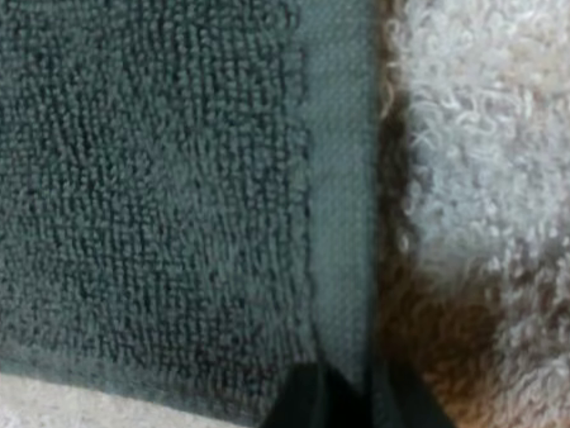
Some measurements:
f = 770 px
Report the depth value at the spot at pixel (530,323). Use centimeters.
12.0 centimetres or so.
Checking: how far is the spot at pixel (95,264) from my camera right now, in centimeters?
14.4 centimetres or so.
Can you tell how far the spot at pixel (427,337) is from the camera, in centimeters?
About 12.7 centimetres from the camera.
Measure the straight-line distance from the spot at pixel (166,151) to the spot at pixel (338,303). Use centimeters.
Just about 3.9 centimetres.
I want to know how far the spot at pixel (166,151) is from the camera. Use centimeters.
The spot at pixel (166,151) sits about 13.1 centimetres away.
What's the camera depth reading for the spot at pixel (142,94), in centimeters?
13.0 centimetres, roughly.
